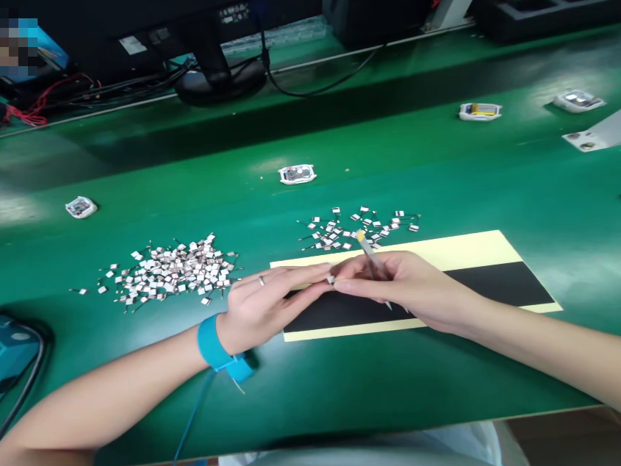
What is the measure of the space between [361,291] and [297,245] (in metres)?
0.12

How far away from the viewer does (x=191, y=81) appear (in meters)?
0.43

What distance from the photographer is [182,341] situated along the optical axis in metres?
0.20

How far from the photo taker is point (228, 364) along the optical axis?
0.640ft

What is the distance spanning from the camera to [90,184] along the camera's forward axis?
1.163ft

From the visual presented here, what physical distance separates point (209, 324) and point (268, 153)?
331mm

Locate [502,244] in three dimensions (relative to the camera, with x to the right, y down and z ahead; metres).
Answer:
(0.207, 0.016, 0.287)

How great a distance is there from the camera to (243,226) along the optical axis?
297 millimetres

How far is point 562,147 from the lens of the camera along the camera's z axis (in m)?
0.35

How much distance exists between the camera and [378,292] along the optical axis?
189 millimetres

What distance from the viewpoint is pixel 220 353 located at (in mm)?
192

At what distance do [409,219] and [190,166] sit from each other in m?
0.36

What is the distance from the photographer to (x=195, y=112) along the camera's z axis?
0.46 metres

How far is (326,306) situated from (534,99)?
0.51 m

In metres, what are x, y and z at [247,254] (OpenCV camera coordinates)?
(-0.081, 0.036, 0.278)

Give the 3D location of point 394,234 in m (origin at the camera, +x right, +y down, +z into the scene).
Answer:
(0.096, 0.001, 0.290)

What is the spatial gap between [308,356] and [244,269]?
0.450ft
